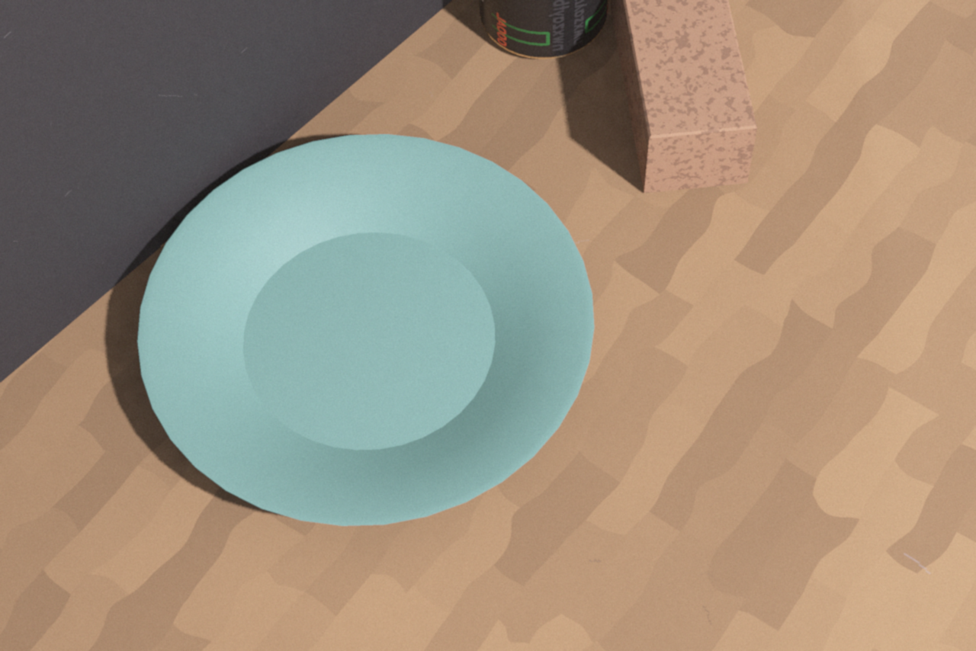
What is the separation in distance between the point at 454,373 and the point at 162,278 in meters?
0.11

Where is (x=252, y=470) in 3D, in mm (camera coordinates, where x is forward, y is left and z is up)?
(632, 82, -51)

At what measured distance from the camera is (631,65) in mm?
705

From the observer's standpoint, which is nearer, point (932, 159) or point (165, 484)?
point (165, 484)

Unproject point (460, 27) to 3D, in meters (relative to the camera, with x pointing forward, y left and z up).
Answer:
(0.751, 0.012, 0.124)

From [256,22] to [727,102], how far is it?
0.18m

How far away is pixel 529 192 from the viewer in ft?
2.25

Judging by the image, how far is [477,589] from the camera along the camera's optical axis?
0.62 m

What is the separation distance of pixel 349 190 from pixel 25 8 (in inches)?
6.75

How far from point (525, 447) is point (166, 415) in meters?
0.13

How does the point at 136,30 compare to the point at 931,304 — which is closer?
the point at 136,30

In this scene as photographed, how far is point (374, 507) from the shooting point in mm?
622

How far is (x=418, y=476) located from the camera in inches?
24.89

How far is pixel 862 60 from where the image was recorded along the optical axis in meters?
0.74

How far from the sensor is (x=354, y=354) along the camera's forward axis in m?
0.67

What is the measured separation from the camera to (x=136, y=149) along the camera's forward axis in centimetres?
64.7

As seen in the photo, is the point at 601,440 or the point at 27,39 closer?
the point at 27,39
